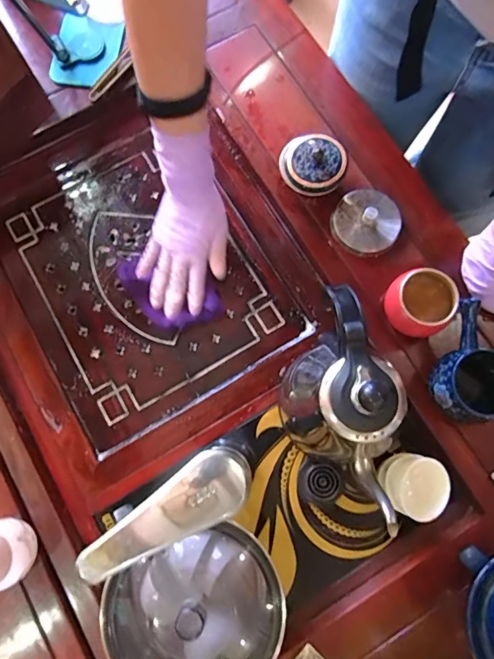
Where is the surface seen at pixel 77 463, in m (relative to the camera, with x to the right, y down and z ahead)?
(-0.198, 0.157, 0.515)

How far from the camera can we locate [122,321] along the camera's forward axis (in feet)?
1.836

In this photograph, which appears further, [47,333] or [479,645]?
[47,333]

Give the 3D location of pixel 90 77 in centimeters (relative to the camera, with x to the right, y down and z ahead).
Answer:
(-21.2, -34.1, 59.4)

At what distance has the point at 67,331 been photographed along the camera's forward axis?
558mm

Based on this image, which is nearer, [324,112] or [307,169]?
[307,169]

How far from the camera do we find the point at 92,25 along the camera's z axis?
23.73 inches

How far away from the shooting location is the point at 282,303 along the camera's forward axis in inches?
22.07

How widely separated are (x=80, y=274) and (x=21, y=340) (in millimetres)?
111

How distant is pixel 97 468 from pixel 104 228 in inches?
12.09

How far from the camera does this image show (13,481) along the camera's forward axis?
1.601 feet

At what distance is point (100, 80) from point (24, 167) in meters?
0.156

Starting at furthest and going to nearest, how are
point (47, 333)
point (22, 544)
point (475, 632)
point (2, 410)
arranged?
point (47, 333), point (2, 410), point (22, 544), point (475, 632)

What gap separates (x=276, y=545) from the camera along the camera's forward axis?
1.622ft

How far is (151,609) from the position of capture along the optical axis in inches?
15.92

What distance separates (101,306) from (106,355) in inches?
2.52

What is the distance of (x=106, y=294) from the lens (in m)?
0.566

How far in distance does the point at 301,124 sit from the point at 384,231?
0.613 feet

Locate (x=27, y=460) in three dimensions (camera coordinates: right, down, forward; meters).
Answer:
(-0.248, 0.148, 0.495)

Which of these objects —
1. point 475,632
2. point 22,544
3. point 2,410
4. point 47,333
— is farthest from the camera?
point 47,333

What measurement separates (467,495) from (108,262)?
1.708 ft

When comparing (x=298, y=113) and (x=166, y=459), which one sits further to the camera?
(x=298, y=113)

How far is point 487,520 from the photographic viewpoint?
0.480m
